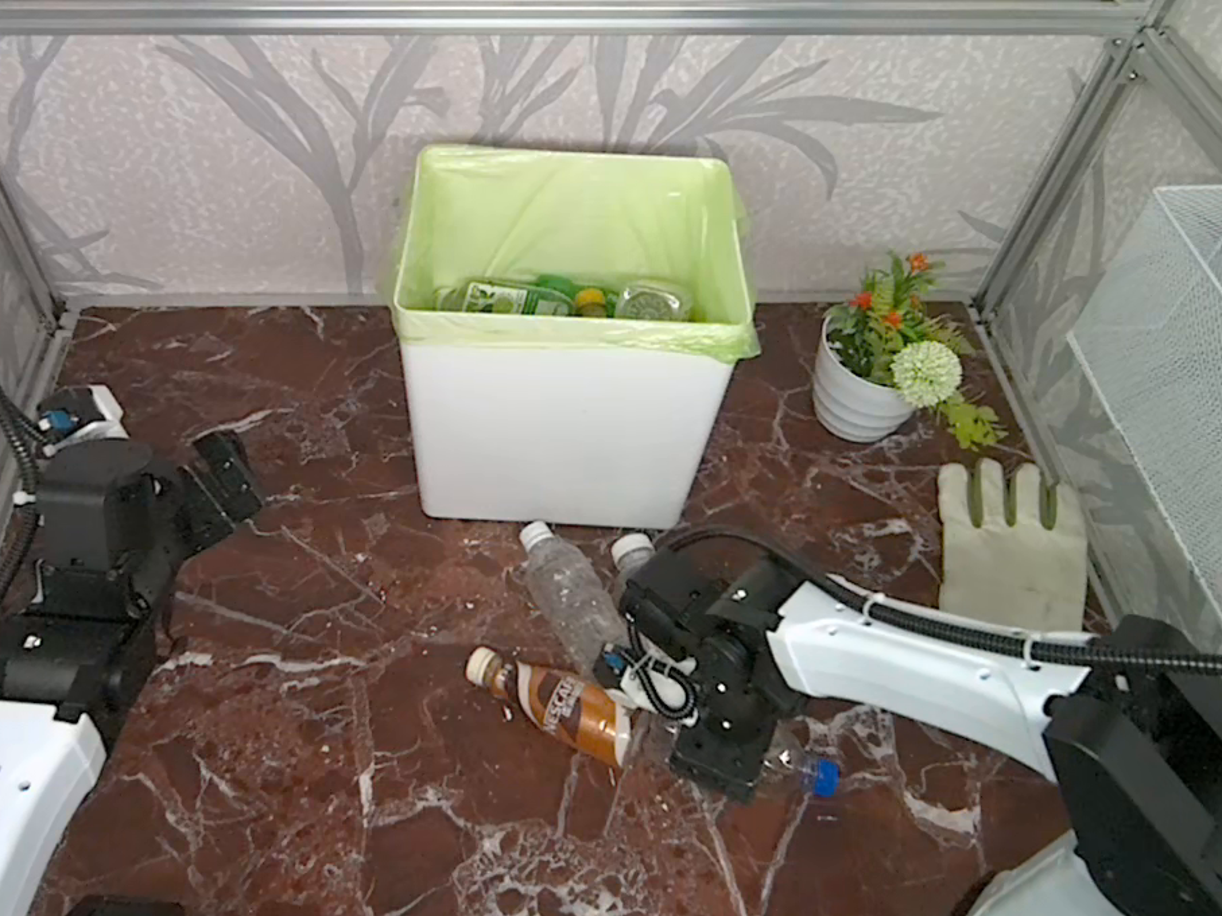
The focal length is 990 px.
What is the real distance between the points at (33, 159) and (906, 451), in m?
1.031
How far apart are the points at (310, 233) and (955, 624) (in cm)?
86.7
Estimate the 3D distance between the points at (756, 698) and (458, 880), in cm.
30.3
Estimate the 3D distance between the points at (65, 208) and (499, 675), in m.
0.745
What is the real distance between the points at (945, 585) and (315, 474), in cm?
65.6
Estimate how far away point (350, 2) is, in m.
0.980
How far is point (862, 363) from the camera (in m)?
1.056
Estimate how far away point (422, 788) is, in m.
0.863
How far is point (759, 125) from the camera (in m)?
1.103
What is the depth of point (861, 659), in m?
0.574
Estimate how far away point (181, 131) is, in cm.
109.9
